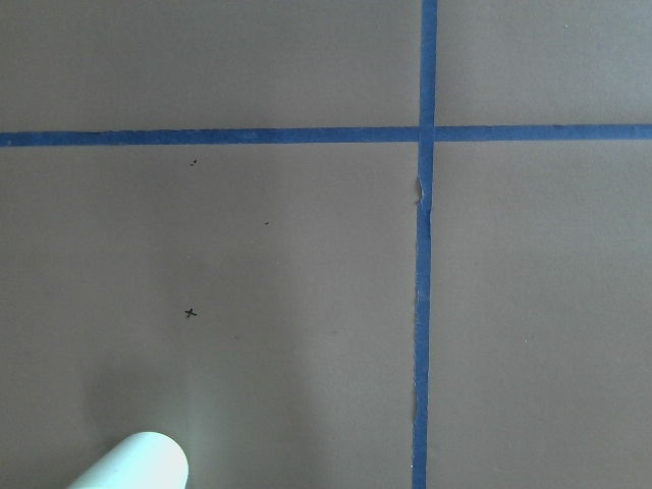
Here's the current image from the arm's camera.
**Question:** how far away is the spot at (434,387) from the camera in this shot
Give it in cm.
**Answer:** Roughly 33.9 cm.

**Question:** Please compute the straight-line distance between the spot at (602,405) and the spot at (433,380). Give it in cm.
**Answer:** approx 12.3 cm

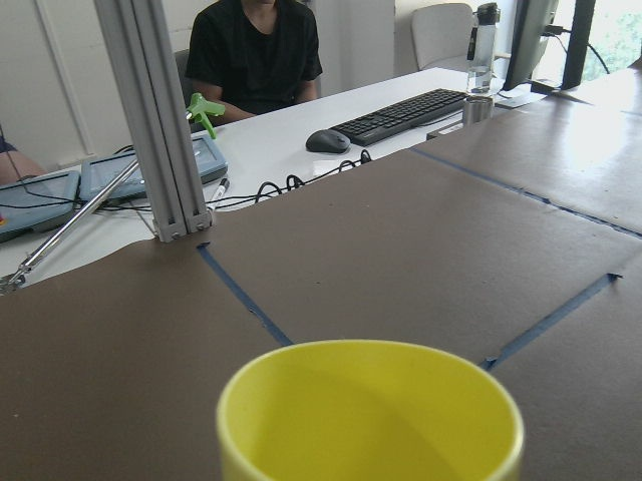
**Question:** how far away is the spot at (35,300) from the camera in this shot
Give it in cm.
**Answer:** Roughly 51.1 cm.

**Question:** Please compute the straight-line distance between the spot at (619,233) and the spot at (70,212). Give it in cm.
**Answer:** approx 87.9 cm

